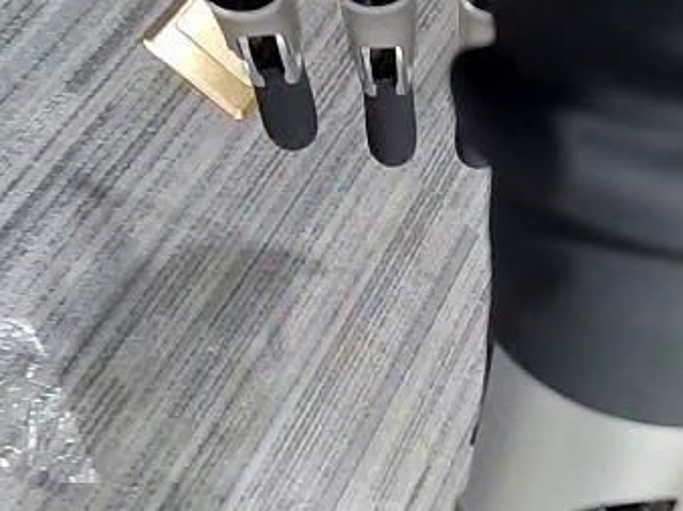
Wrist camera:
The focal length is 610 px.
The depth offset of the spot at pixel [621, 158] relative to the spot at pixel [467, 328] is -0.644m.
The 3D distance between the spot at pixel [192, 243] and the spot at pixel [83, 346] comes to 0.131m.
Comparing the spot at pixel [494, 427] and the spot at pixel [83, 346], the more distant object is the spot at pixel [83, 346].
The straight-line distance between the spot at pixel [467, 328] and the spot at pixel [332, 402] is 0.182m.
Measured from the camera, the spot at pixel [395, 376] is 0.660m away.
